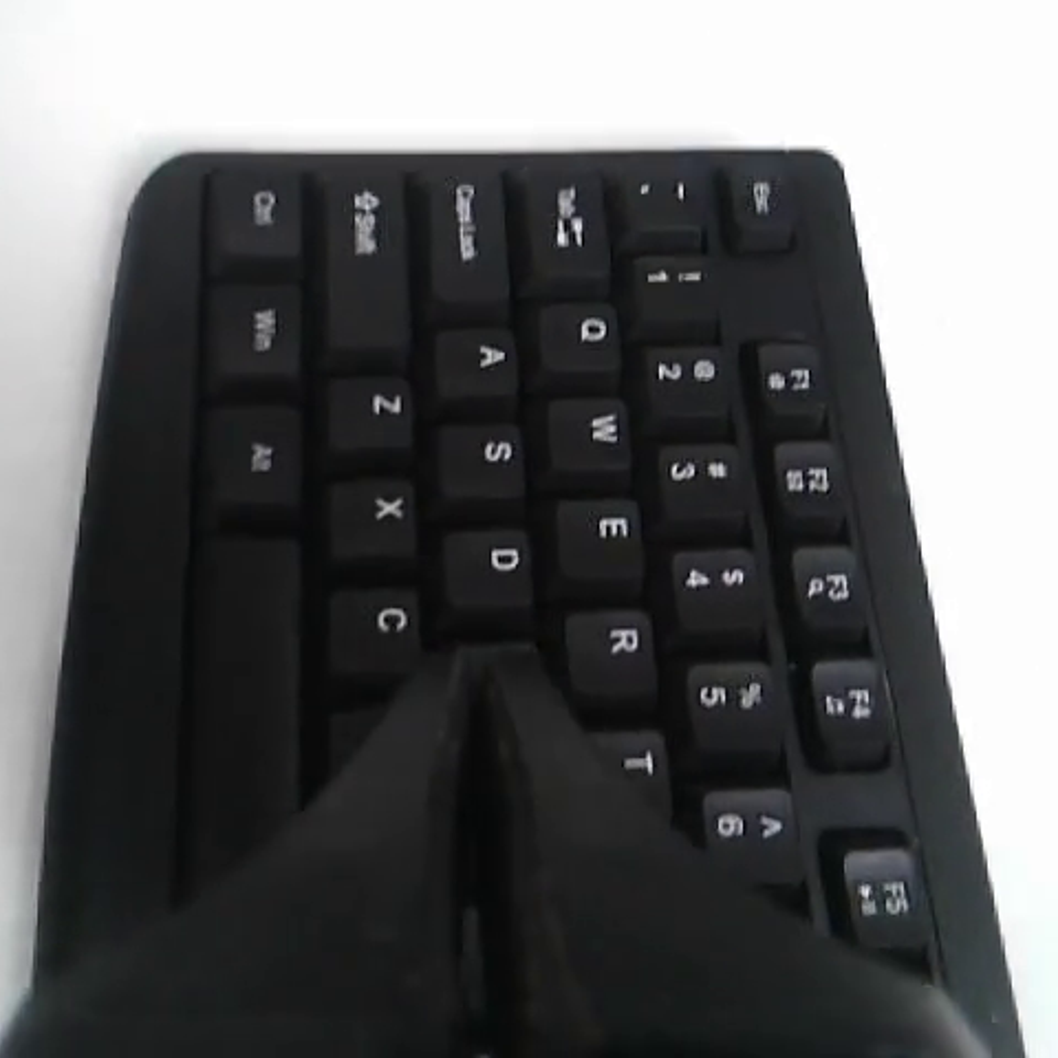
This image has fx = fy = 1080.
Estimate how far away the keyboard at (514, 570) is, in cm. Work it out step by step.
Real size ≈ 14.4 cm
Edge pixels: (79, 535), (929, 605)
Size in the image = √((929 − 79)² + (605 − 535)²) = 853 px
Depth = focal length × real size ÷ size in the image = 1080 × 14.4 ÷ 853 = 18.2 cm
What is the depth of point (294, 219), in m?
0.20
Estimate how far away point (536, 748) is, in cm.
9.3
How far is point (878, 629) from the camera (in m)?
0.18
